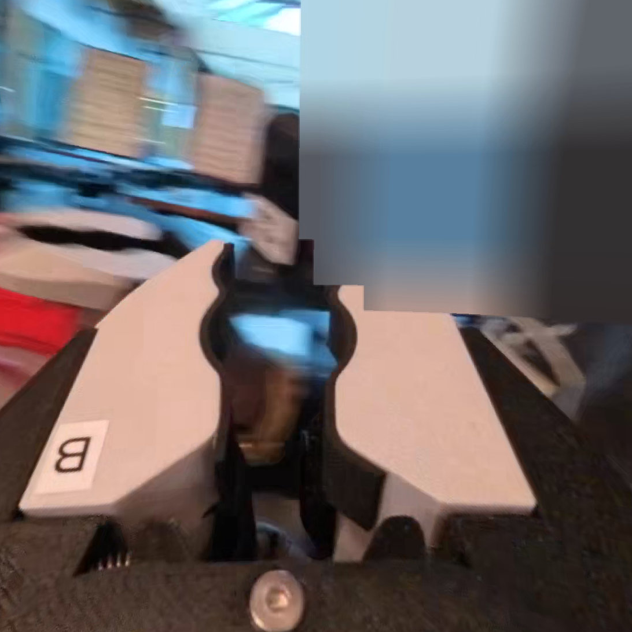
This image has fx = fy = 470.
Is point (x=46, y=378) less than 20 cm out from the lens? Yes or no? yes
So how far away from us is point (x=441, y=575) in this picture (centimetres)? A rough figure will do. 6 cm
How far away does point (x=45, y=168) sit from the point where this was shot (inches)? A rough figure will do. 117 in
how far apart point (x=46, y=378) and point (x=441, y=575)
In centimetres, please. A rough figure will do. 7 cm
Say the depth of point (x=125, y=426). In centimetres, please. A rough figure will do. 7 cm
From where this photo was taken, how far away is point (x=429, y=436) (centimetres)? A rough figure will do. 7 cm
